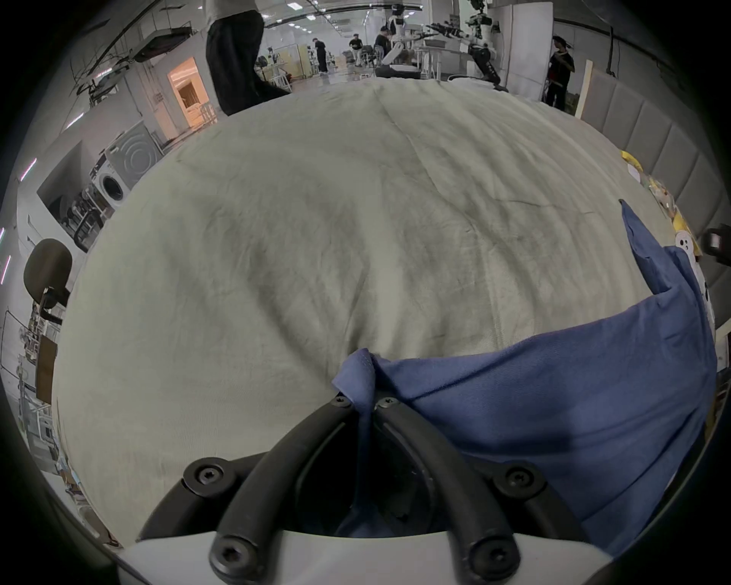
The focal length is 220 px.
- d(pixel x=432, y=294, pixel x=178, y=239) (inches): 9
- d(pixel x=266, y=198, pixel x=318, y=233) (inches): 3
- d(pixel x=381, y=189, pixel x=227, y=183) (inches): 7
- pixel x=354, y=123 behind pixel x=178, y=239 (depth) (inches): 3
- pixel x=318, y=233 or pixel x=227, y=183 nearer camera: pixel x=318, y=233
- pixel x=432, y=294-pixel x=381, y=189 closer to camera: pixel x=432, y=294
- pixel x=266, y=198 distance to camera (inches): 7
